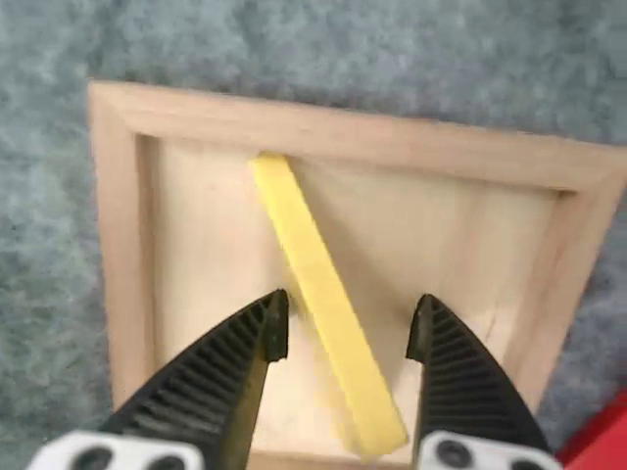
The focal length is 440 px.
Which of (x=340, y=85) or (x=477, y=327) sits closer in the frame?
(x=340, y=85)

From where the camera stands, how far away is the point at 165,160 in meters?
0.111

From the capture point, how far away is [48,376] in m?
0.144

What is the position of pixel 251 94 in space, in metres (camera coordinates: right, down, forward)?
(-0.013, -0.032, 0.105)

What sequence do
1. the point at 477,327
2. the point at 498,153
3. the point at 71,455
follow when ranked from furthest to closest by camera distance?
the point at 477,327 > the point at 498,153 > the point at 71,455

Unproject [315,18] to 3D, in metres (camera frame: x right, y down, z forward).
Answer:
(0.002, -0.047, 0.098)

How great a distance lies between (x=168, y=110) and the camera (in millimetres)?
99

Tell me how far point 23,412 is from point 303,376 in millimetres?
99

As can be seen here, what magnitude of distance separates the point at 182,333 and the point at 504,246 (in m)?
0.092

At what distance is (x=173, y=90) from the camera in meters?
0.099

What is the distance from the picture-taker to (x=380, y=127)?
0.098 m

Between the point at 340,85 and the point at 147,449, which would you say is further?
the point at 340,85

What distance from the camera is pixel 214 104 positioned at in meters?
0.098

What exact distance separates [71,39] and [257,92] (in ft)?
0.146

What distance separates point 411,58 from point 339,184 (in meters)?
0.033

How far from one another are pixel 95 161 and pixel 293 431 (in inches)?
3.89

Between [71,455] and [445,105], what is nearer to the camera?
[71,455]

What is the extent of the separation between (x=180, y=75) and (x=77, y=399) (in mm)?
111

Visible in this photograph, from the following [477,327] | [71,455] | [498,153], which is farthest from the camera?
[477,327]

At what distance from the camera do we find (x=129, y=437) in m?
0.075

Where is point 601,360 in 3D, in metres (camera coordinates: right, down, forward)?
(0.085, 0.038, 0.130)

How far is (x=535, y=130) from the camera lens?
0.105 metres

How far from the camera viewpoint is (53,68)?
106 mm
